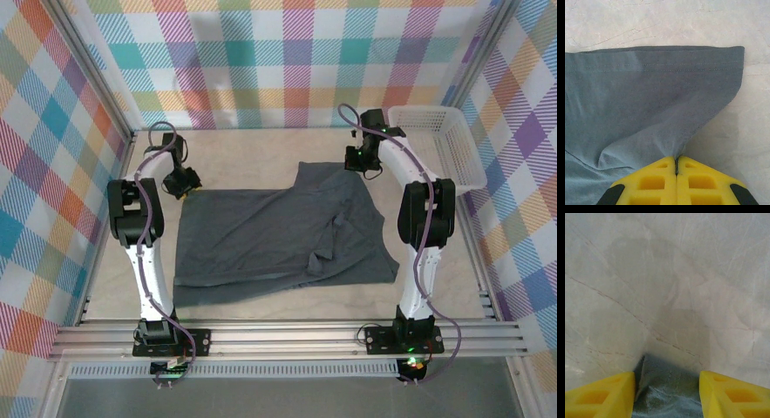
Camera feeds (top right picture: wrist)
> Which is farther away in this picture, the sleeve at column 650, row 98 or the spot at column 755, row 59?
The sleeve at column 650, row 98.
> If I drew a straight line from the spot at column 711, row 144 to the sleeve at column 650, row 98, how long would it be?
Around 80 mm.
> At what distance from the camera does the spot at column 711, row 144 appear?
Around 172 mm.
> What distance separates the spot at column 591, row 117 from the camera?
Around 203 mm.
> What's the distance between the spot at column 591, row 117 and the spot at column 629, row 108?
Around 51 mm.
> Determine whether the spot at column 629, row 108 or the spot at column 686, row 180 is closer to the camera.
The spot at column 686, row 180.
> depth of the spot at column 641, row 125
Around 186 mm.
